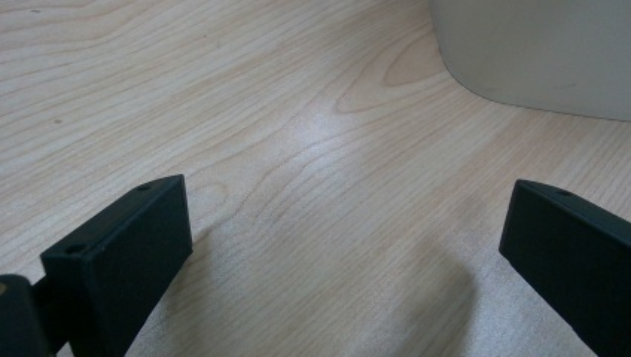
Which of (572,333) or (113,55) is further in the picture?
(113,55)

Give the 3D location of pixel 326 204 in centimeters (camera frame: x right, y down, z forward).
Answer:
(0.4, 0.9, 10.9)

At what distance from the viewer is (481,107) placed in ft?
0.460

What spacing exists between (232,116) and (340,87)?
0.047 meters

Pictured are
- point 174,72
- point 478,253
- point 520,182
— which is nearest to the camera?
point 520,182

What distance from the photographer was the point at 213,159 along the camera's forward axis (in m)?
0.114

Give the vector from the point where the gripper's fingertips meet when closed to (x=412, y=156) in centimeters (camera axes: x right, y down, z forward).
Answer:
(2.7, -1.6, 0.9)

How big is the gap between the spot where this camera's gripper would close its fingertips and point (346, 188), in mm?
4

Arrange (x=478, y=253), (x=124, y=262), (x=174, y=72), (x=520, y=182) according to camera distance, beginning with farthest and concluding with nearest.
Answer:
(x=174, y=72), (x=478, y=253), (x=520, y=182), (x=124, y=262)

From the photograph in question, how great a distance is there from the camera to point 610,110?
0.461ft

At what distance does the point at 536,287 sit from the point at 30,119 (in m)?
0.168

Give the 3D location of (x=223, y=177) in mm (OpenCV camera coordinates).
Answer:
(-31, 0, 111)

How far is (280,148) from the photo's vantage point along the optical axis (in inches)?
4.69

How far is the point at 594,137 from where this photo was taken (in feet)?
0.451

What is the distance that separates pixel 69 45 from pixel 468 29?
0.562 feet

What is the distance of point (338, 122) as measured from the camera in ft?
0.419

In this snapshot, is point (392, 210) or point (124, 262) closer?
point (124, 262)

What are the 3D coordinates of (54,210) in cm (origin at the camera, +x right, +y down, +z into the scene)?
(-8.1, 1.0, 9.9)

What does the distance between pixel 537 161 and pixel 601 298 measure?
78 mm

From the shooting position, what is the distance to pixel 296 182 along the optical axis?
0.369ft

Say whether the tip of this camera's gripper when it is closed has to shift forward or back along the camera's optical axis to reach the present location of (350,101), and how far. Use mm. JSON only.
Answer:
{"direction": "forward", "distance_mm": 20}

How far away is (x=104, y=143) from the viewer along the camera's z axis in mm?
113

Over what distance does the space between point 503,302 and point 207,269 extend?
90mm

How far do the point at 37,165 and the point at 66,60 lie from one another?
51mm

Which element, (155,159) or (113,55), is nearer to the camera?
(155,159)

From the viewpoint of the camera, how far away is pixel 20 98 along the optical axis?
119 mm

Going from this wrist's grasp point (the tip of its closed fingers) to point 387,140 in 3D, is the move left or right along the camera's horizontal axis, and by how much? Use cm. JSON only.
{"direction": "right", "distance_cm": 1.8}
